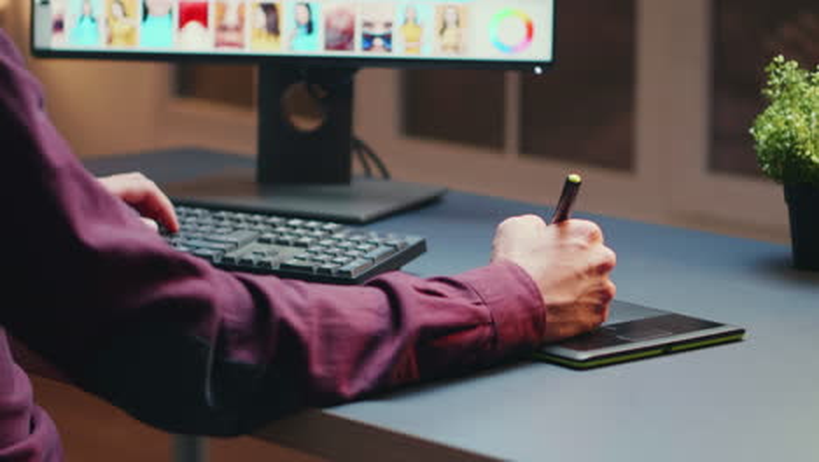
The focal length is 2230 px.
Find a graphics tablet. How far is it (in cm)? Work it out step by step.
Pixel: (637, 338)
Endpoints: (536, 352), (744, 329)
Span in the image = √((744 − 536)² + (352 − 329)²) = 209 px
True span ≈ 16.8 cm
Distance = focal length × true span / span in the image = 2230 × 16.8 / 209 = 179.3 cm
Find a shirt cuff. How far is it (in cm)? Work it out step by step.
Pixel: (510, 305)
Endpoints: (490, 265), (531, 349)
Span in the image = √((531 − 490)² + (349 − 265)²) = 93 px
True span ≈ 7.3 cm
Distance = focal length × true span / span in the image = 2230 × 7.3 / 93 = 175.0 cm
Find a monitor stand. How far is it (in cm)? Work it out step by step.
Pixel: (307, 156)
Endpoints: (170, 184), (443, 188)
Span in the image = √((443 − 170)² + (188 − 184)²) = 273 px
True span ≈ 29.4 cm
Distance = focal length × true span / span in the image = 2230 × 29.4 / 273 = 240.2 cm
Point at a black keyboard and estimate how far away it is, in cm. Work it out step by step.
Pixel: (289, 245)
Endpoints: (163, 235), (422, 252)
Span in the image = √((422 − 163)² + (252 − 235)²) = 260 px
True span ≈ 22.8 cm
Distance = focal length × true span / span in the image = 2230 × 22.8 / 260 = 195.6 cm
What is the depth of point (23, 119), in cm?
155.4
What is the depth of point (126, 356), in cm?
161.6
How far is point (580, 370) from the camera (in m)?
1.734
